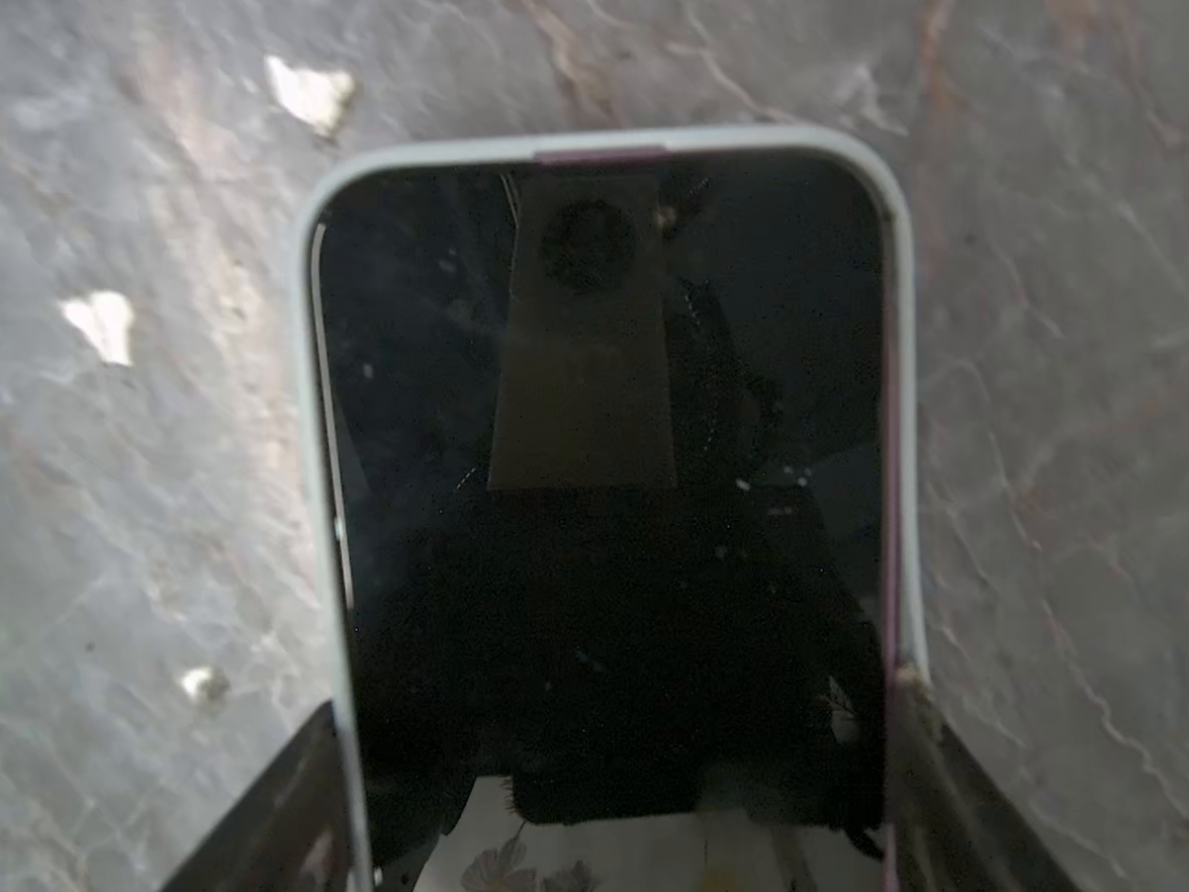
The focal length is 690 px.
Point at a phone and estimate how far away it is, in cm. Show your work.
Position in the image: (633, 855)
Opposite edges: (320, 569), (916, 551)
Apparent span = √((916 - 320)² + (569 - 551)²) = 596 px
True span ≈ 8.1 cm
Distance = focal length × true span / apparent span = 690 × 8.1 / 596 = 9.4 cm
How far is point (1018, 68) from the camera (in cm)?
9.2
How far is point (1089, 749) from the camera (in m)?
0.104
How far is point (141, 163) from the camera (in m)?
0.091
